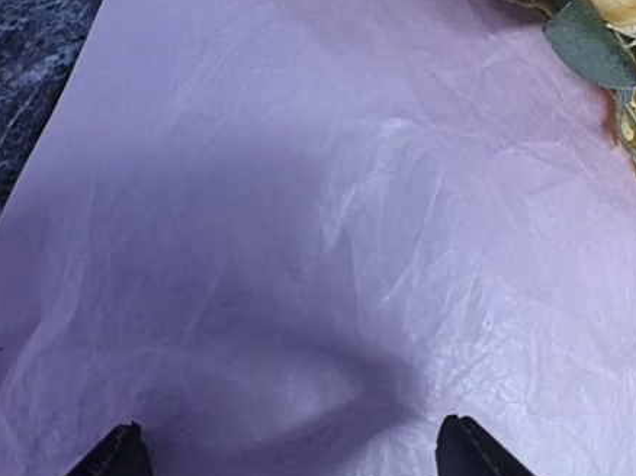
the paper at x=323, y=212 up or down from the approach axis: up
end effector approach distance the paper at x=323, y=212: 0.034 m
